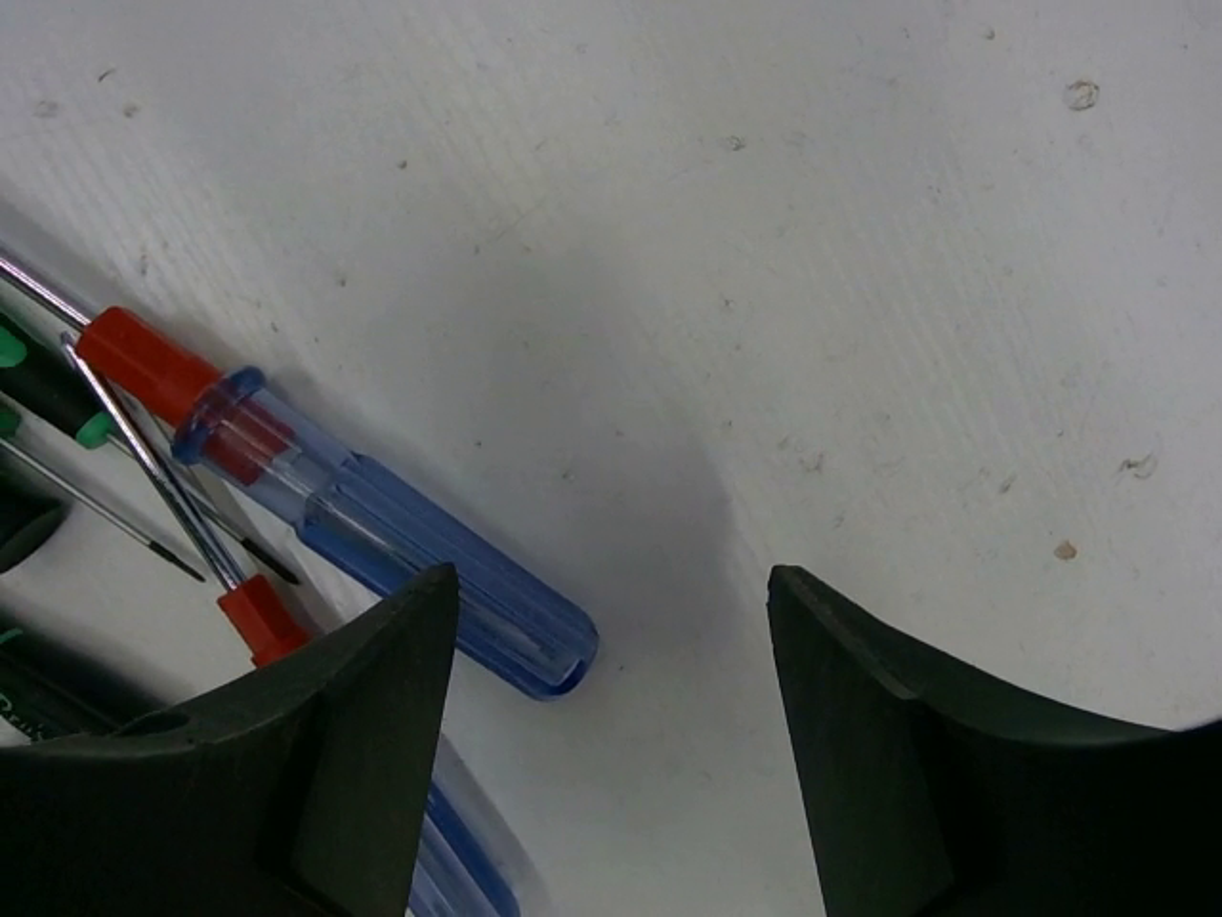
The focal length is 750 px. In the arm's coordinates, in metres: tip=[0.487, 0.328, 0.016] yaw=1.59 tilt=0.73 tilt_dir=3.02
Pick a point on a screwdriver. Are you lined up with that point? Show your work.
Screwdriver: pixel (346, 505)
Where the gripper would land if lowered straight down: (598, 554)
Offset right in the picture ≈ -0.051 m
Offset up in the picture ≈ 0.015 m
Picture right, in the arm's axes = (cos(yaw), sin(yaw)) = (cos(1.59), sin(1.59)) = (-0.019, 1.000)
Picture up, in the arm's axes = (-sin(yaw), cos(yaw)) = (-1.000, -0.019)
Move = offset right · picture right + offset up · picture up = -0.051 · (-0.019, 1.000) + 0.015 · (-1.000, -0.019) = (-0.014, -0.051) m
Target = tip + move = (0.487, 0.328) + (-0.014, -0.051) = (0.473, 0.277) m
Distance to move = √((-0.014)² + (-0.051)²) = 0.053 m
Lined up (within 0.02 m)? 0.053 ≥ 0.02, so no
